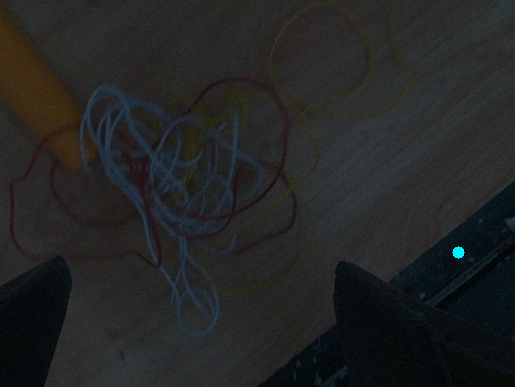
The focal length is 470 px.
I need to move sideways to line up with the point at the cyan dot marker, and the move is 18 cm right.
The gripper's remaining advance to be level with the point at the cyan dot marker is 11 cm.
